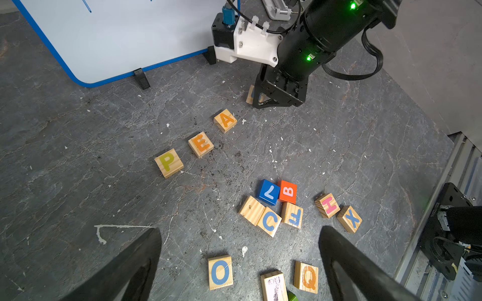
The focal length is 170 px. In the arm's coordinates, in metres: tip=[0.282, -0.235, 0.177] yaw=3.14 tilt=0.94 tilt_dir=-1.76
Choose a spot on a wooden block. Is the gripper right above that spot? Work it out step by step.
Wooden block: at (168, 161)
Spot straight below the gripper: (213, 233)
Error right in the image: about -0.071 m
Error up in the image: about 0.089 m
Image right, in the arm's axes = (cos(yaw), sin(yaw)) = (cos(3.14), sin(3.14)) = (-1.000, 0.002)
Image up, in the arm's axes = (-sin(yaw), cos(yaw)) = (-0.002, -1.000)
Move = error right * image right + error up * image up = -0.071 * (-1.000, 0.002) + 0.089 * (-0.002, -1.000) = (0.071, -0.089) m
Target = tip + move = (0.282, -0.235) + (0.071, -0.089) = (0.353, -0.324) m
Distance to move = sqrt(0.071^2 + (-0.089)^2) = 0.114 m
Lined up (within 0.02 m)? 0.114 >= 0.02, so no
